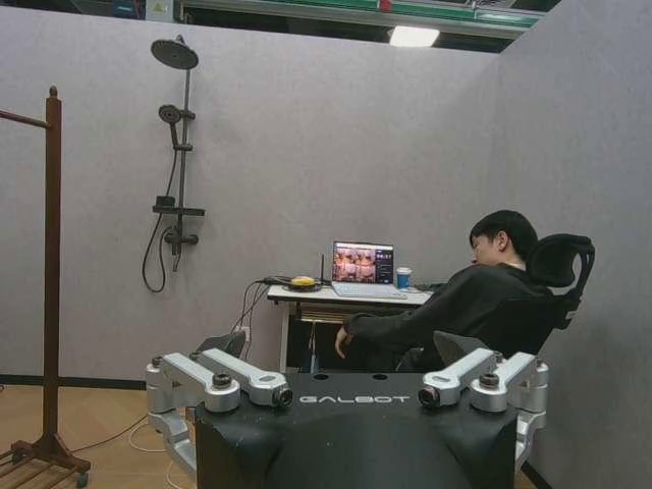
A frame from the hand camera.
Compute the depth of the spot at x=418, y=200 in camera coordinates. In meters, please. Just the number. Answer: 2.40
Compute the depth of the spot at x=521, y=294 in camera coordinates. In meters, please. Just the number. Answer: 1.13
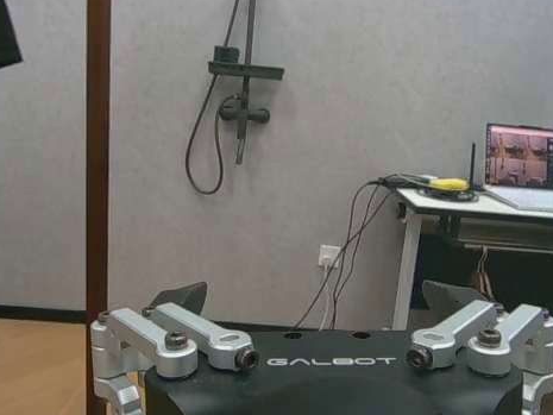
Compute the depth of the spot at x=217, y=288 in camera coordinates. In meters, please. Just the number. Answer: 1.98
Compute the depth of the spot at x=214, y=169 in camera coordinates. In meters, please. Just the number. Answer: 1.88
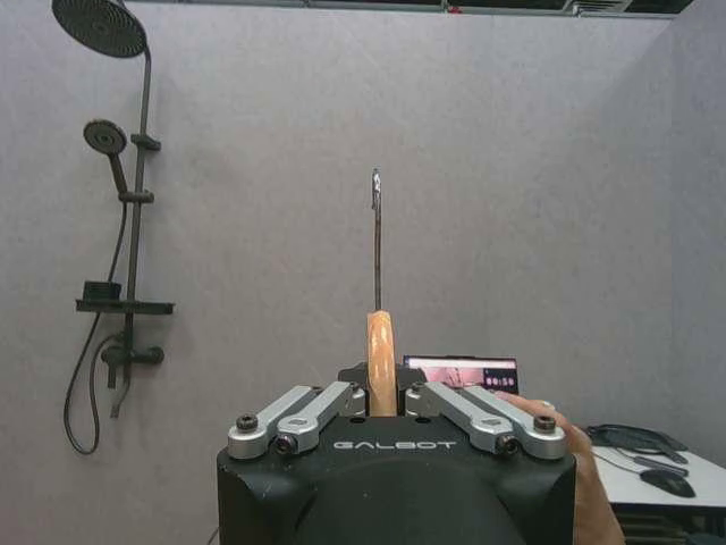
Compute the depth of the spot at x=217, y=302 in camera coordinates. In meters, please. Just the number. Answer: 1.50
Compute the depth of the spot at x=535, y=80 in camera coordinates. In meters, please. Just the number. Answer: 1.54
